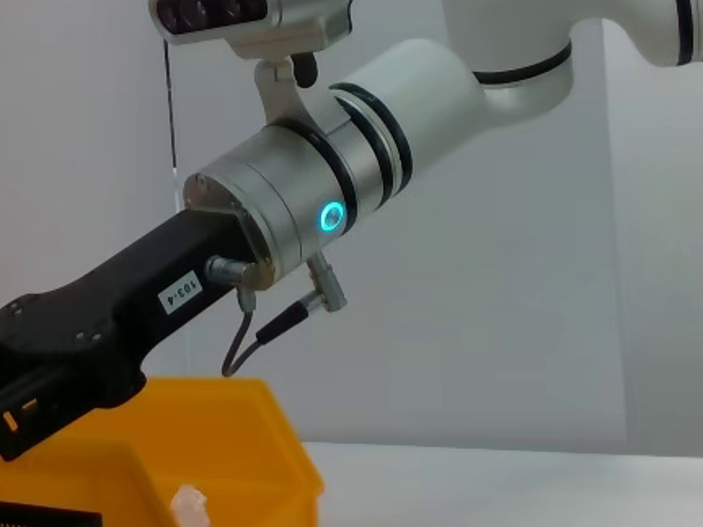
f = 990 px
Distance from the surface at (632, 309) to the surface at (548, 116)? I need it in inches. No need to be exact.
41 inches.
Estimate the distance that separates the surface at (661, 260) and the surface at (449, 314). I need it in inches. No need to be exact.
40 inches.
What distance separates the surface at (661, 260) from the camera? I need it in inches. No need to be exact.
70 inches.
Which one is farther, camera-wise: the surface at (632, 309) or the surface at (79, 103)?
The surface at (632, 309).
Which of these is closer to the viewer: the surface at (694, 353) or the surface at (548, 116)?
The surface at (548, 116).
